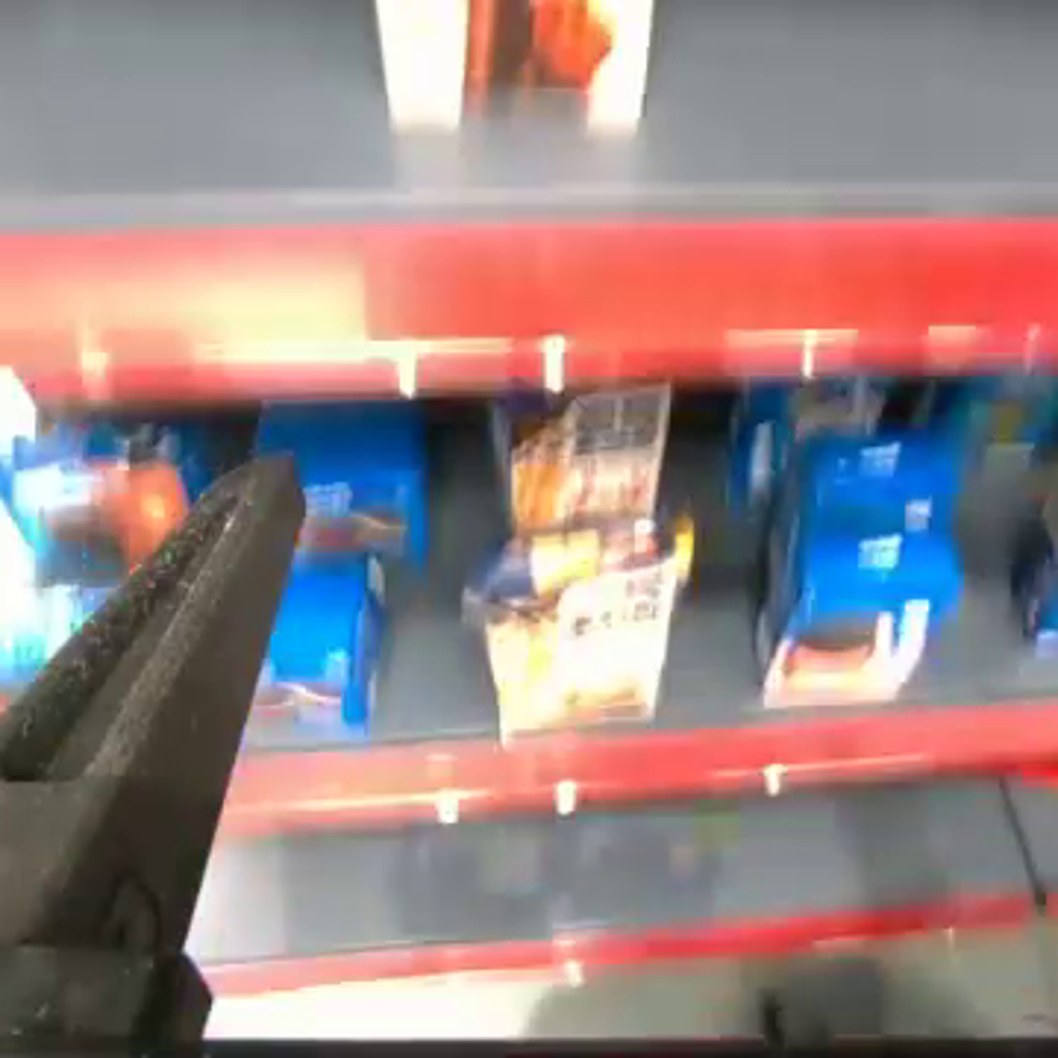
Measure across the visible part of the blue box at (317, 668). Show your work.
Actual size ≈ 11.6 cm
Edges: (309, 732), (333, 557)
Apparent size = √((333 − 309)² + (732 − 557)²) = 177 px
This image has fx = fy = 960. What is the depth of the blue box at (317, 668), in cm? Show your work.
Distance from the camera = focal length × actual size ÷ apparent size = 960 × 11.6 ÷ 177 = 62.9 cm
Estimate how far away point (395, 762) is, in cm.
61.8
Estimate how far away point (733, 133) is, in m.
0.316
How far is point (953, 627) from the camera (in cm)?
69.5
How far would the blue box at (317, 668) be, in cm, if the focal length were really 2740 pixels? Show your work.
Distance from the camera = focal length × actual size ÷ apparent size = 2740 × 11.6 ÷ 177 = 179.6 cm
